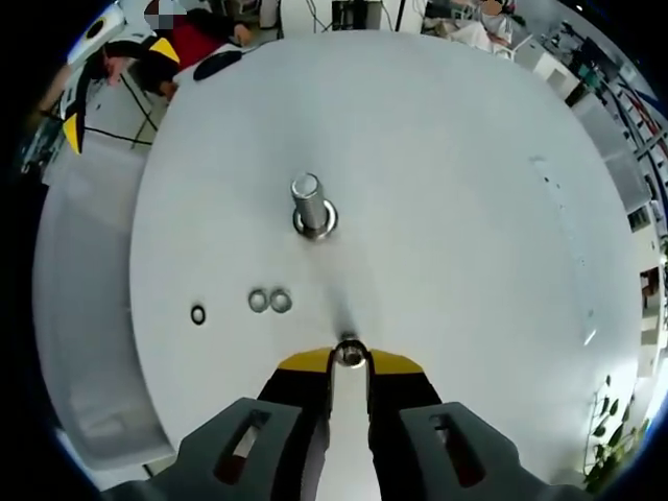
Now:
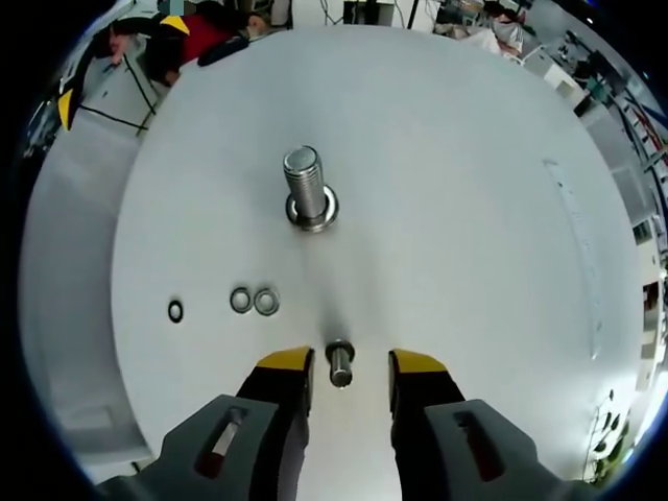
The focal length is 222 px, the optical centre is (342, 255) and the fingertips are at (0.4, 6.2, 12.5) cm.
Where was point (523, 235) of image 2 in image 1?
[511, 232]
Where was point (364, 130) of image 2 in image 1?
[359, 143]
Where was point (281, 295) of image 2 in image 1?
[293, 295]
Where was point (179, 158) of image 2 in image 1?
[186, 174]
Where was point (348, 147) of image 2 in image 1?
[344, 160]
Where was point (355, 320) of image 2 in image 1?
[360, 316]
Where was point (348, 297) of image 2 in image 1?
[352, 296]
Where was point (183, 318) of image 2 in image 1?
[205, 321]
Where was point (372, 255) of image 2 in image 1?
[370, 257]
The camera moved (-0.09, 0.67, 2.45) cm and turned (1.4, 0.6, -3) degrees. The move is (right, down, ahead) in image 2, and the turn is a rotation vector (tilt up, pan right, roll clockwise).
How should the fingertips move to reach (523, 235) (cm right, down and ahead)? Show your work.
In image 1: (511, 232)
Lens distortion: too large to triangulate
Depth by eye ≈ 16.3 cm
Right of the camera ≈ 17.7 cm
Down from the camera ≈ -2.0 cm
Offset = (right, down, depth) - fingertips = (17.7, -2.0, 16.3) - (0.4, 6.2, 12.5) = (17.3, -8.2, 3.8) cm
If I closed now, would that point be between the fingertips? no
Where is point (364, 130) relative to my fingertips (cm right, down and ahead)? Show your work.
In image 1: (359, 143)
Lens distortion: too large to triangulate
Depth by eye ≈ 18.5 cm
Right of the camera ≈ 2.1 cm
Down from the camera ≈ -11.7 cm
Offset = (right, down, depth) - fingertips = (2.1, -11.7, 18.5) - (0.4, 6.2, 12.5) = (1.7, -17.9, 6.0) cm
If I closed now, would that point be between the fingertips? no
